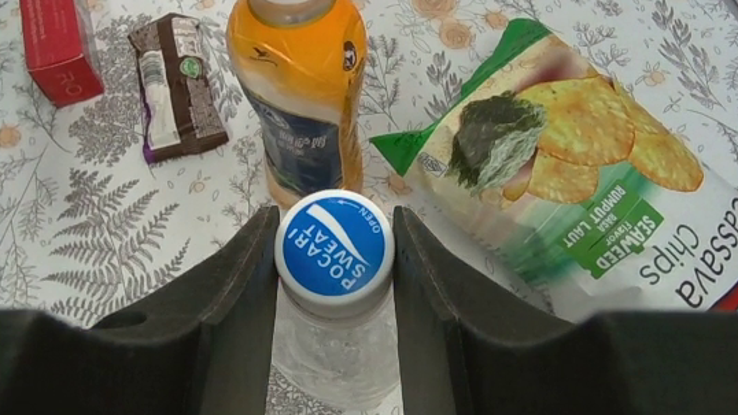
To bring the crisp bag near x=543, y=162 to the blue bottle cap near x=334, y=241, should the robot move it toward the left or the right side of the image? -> left
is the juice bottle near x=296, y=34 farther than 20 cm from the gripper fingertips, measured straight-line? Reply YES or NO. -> NO
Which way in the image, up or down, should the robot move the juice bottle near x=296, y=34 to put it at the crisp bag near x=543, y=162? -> down
